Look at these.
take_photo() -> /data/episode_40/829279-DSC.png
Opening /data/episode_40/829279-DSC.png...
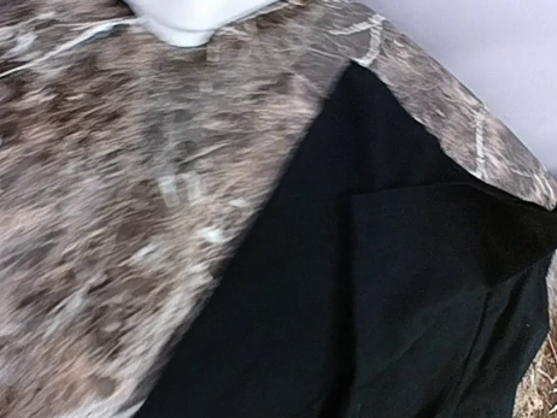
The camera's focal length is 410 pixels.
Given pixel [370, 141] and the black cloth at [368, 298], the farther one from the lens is pixel [370, 141].
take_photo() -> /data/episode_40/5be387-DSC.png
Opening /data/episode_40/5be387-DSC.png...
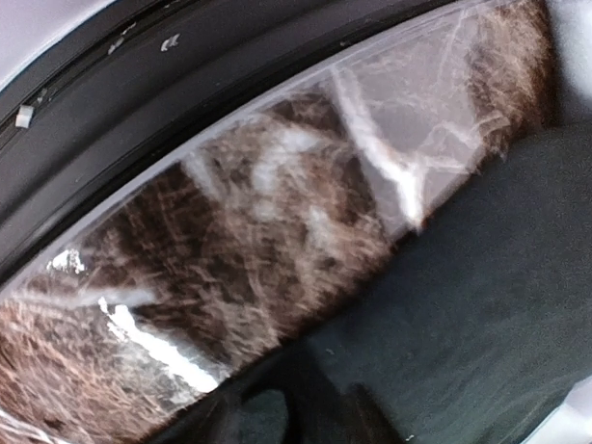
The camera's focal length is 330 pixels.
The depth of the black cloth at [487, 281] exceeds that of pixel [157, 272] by 5.2 cm.
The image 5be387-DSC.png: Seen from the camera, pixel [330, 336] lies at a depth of 10.9 cm.
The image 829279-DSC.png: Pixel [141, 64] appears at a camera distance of 30.3 cm.
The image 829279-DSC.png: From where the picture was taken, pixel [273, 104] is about 33.4 cm away.
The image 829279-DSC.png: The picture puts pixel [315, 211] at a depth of 29.4 cm.
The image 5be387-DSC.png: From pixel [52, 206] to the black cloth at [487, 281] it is 16.7 cm.
